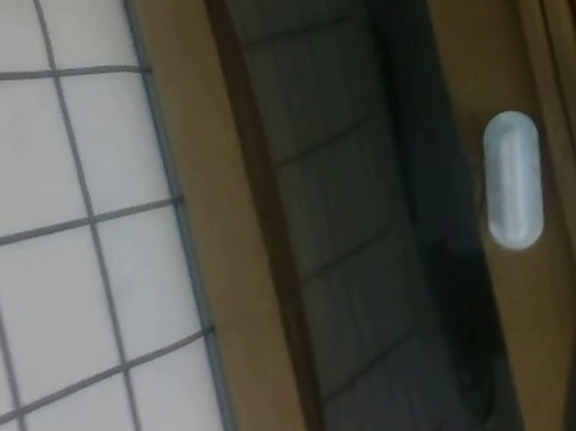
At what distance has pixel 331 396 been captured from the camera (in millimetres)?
298

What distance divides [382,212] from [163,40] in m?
0.099

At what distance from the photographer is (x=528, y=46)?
0.821 feet

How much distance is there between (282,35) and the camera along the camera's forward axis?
0.288 meters

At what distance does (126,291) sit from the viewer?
0.303 meters

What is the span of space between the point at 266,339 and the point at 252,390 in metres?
0.021

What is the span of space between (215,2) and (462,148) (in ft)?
0.324

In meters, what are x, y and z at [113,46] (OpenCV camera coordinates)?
(-0.062, -0.060, 0.317)

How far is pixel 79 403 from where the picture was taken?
280mm

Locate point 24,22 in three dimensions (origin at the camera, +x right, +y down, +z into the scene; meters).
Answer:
(-0.084, -0.062, 0.288)

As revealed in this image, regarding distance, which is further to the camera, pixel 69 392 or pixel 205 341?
pixel 205 341

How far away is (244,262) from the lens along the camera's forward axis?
12.10 inches

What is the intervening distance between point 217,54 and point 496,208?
109mm

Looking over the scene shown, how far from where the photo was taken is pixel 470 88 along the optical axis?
0.261 m

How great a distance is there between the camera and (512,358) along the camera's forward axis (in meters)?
0.262

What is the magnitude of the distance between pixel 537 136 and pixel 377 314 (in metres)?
0.077

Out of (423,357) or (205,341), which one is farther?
(205,341)

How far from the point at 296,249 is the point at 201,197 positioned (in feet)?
0.131

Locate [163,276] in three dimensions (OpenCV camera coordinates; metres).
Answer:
(-0.044, 0.022, 0.317)

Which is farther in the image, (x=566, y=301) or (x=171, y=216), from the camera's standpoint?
(x=171, y=216)

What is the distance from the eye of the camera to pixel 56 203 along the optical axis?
0.286 metres
